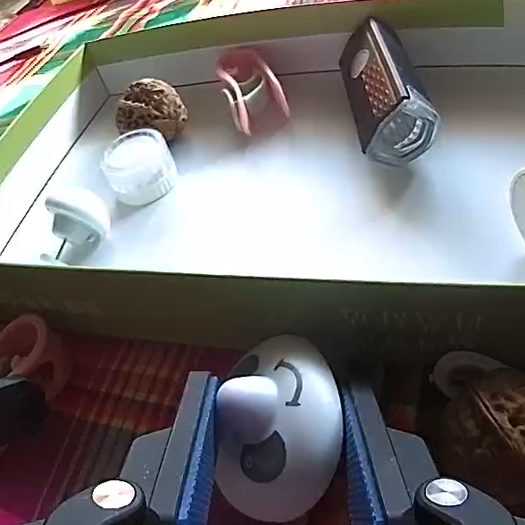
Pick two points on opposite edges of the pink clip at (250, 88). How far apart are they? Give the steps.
True size ≈ 2.3 cm
Endpoints: (226, 98), (277, 79)
Size in the image = sqrt((277 - 226)^2 + (98 - 79)^2) = 54 px
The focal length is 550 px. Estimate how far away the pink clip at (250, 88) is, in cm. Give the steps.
Depth = focal length * true size / size in the image = 550 * 2.3 / 54 = 23.4 cm
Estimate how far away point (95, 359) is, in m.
0.166
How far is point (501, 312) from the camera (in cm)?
11.1
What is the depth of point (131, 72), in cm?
26.3
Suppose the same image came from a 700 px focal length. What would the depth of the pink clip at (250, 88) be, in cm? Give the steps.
Depth = focal length * true size / size in the image = 700 * 2.3 / 54 = 29.8 cm
